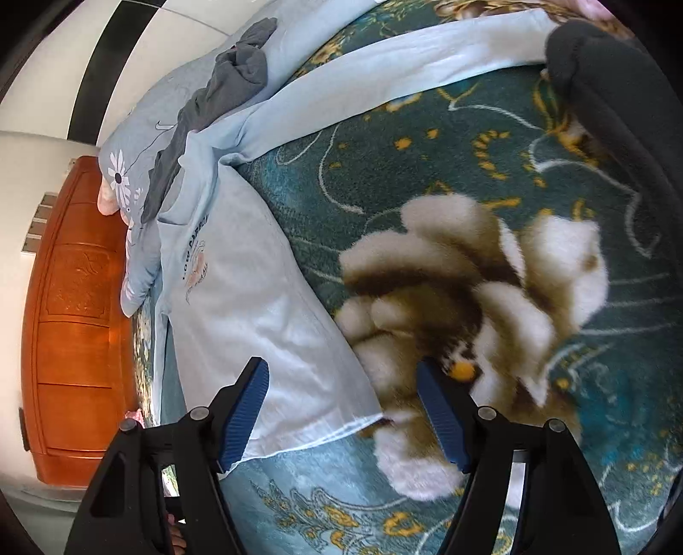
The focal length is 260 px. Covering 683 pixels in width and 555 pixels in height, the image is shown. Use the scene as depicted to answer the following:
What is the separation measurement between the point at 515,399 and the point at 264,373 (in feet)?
0.37

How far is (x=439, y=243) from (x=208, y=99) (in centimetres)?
46.1

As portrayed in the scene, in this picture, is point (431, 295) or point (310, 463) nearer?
point (431, 295)

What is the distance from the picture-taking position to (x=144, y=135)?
1.957 feet

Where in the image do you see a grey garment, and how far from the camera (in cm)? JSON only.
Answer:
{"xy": [222, 98], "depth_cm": 27.6}

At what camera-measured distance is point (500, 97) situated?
99mm

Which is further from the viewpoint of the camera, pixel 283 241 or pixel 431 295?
pixel 283 241

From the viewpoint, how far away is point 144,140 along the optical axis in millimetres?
602

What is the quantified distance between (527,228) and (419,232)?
5.5 centimetres

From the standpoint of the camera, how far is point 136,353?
717 millimetres

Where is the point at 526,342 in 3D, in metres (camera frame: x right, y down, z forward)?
(0.076, 0.022, 0.088)

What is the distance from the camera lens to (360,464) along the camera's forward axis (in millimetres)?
131

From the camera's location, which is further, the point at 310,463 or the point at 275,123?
the point at 275,123

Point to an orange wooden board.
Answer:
(81, 308)

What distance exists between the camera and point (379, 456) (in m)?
0.12

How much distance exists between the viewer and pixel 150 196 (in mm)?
486

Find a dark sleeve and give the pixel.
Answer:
[619, 94]

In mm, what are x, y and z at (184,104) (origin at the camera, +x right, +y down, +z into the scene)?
(-516, -600, 574)

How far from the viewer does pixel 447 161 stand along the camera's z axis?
0.396 ft

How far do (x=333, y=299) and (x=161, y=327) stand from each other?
476 mm

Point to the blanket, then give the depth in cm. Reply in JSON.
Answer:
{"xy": [427, 141], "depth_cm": 13.0}
